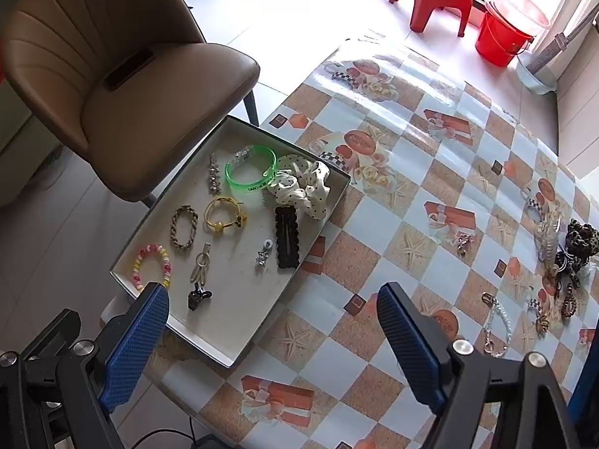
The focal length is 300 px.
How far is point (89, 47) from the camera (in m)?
0.664
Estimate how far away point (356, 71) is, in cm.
49.6
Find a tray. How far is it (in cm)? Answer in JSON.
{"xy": [245, 291], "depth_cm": 37.3}
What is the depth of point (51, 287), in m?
0.968
